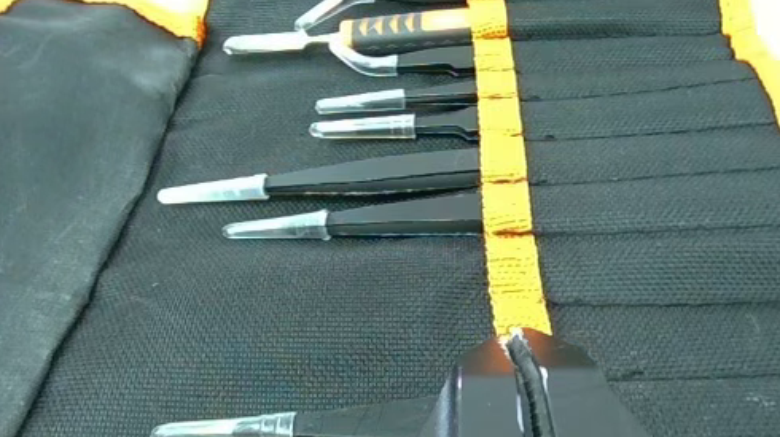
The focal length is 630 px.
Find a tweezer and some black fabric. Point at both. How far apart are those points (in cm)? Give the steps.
Tweezer: at (440, 170), depth ≈ 14.2 cm
Black fabric: at (686, 243), depth ≈ 12.7 cm
Offset across the image ≈ 5.4 cm
Depth offset = 14.2 - 12.7 = 1.5 cm
Total distance = sqrt(offset across the image^2 + depth offset^2) = sqrt(5.4^2 + 1.5^2) = 5.6 cm
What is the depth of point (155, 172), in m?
0.16
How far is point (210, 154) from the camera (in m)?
0.16
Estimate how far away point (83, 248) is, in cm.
13.9
